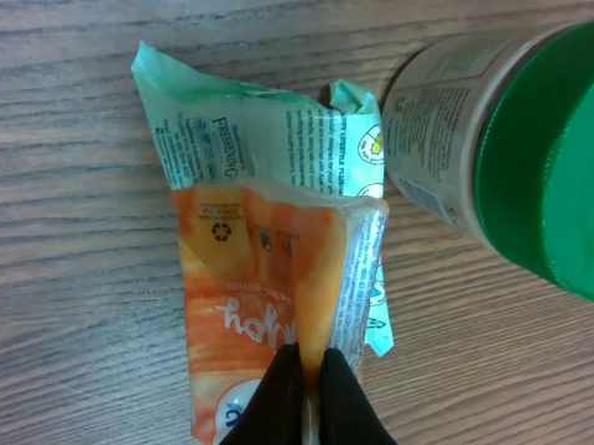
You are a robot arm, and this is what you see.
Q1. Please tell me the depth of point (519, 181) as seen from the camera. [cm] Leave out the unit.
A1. 9

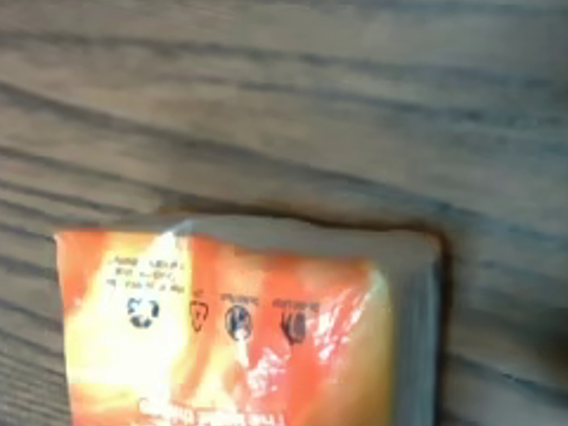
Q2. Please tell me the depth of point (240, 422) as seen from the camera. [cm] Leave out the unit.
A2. 10

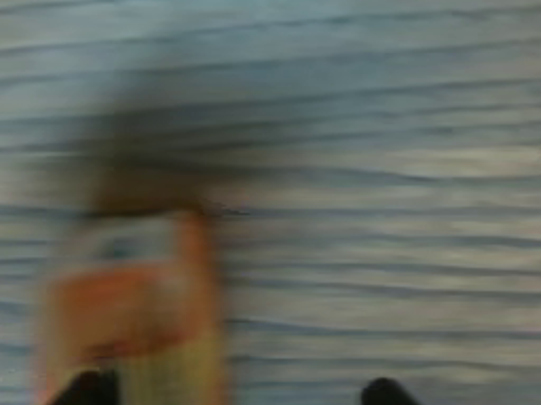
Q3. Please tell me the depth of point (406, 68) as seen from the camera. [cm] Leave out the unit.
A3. 15

